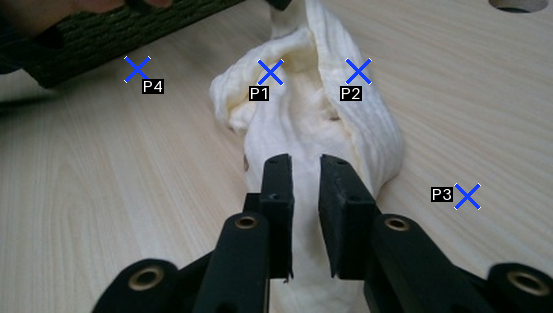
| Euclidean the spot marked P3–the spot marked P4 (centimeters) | 33.2 |
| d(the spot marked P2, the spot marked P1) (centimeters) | 7.2 |
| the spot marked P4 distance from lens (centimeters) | 31.7 |
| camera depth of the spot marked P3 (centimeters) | 17.0 |
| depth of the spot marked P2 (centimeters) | 22.8 |
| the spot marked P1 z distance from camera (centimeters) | 21.5 |
